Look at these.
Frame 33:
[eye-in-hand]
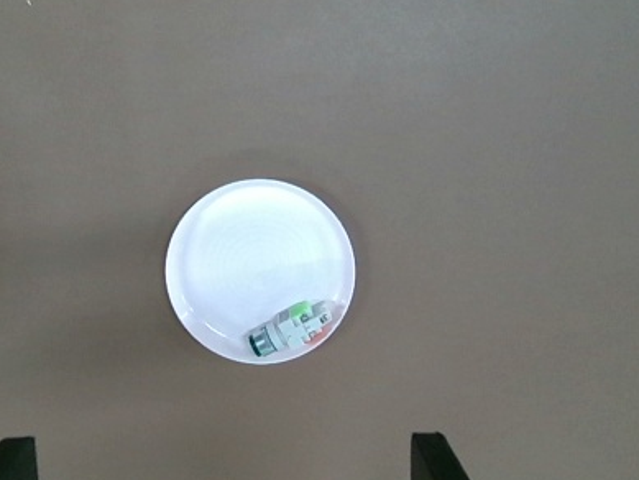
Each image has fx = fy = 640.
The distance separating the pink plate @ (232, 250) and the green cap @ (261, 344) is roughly 9.6 cm.
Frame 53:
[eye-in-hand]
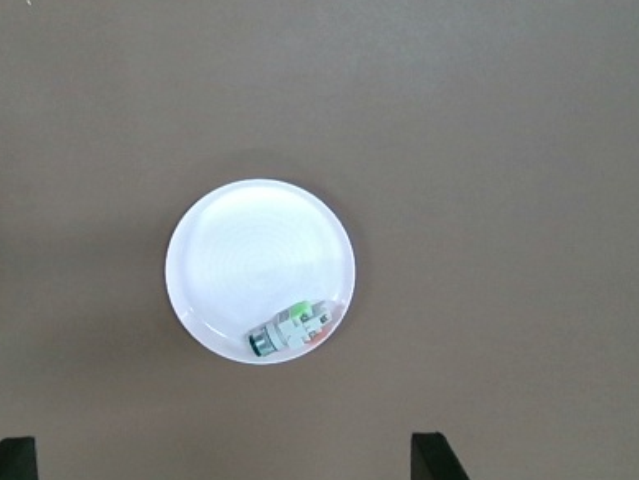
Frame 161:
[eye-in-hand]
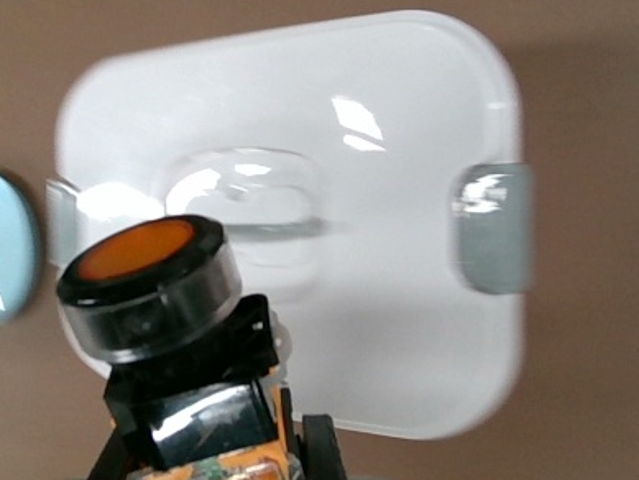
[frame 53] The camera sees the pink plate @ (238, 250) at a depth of 63.1 cm.
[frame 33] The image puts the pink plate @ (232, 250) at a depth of 63.1 cm.
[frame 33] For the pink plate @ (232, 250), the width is 18.7 cm.
